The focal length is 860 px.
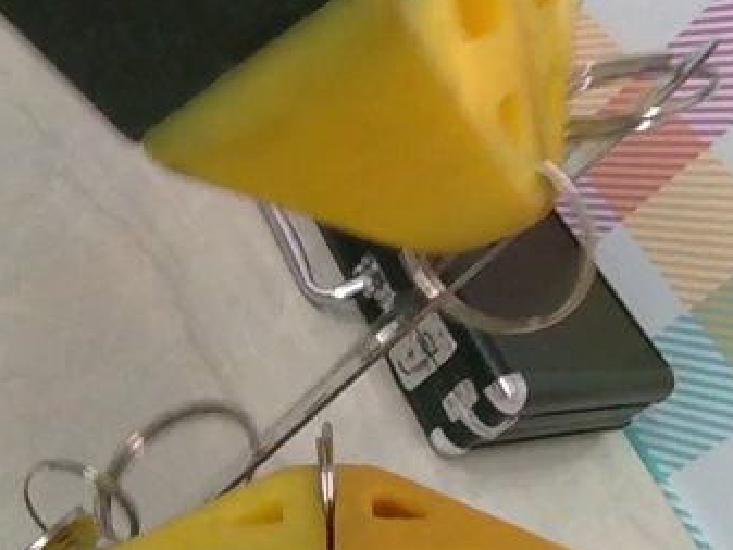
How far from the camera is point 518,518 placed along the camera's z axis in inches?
19.19

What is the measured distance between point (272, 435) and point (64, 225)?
0.142m

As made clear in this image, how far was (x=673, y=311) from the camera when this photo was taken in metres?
0.660

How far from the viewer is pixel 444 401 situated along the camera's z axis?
463 millimetres

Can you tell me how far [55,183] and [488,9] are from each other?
37.8 cm

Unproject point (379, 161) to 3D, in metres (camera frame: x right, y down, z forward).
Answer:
(0.001, -0.011, 0.082)

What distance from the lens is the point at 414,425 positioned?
48.3cm

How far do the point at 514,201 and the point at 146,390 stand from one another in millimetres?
312

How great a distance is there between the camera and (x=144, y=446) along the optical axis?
355 millimetres

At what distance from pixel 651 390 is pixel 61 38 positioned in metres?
0.530

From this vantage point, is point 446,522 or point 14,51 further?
point 14,51

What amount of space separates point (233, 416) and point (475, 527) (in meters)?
0.331

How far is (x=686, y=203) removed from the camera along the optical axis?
2.167ft

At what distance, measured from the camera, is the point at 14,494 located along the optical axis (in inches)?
12.02

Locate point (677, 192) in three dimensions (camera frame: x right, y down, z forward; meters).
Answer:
(0.237, -0.064, 0.665)

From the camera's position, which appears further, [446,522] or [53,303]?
[53,303]

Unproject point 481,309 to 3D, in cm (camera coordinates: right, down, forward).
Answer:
(6.2, 1.8, 47.2)

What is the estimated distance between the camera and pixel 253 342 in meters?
0.440

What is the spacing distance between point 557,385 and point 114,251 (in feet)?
0.809

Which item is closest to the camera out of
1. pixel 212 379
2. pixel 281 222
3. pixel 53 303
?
pixel 53 303

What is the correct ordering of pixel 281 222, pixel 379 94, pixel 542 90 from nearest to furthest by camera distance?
pixel 379 94, pixel 542 90, pixel 281 222

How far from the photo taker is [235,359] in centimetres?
42.3

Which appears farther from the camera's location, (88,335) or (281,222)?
(281,222)
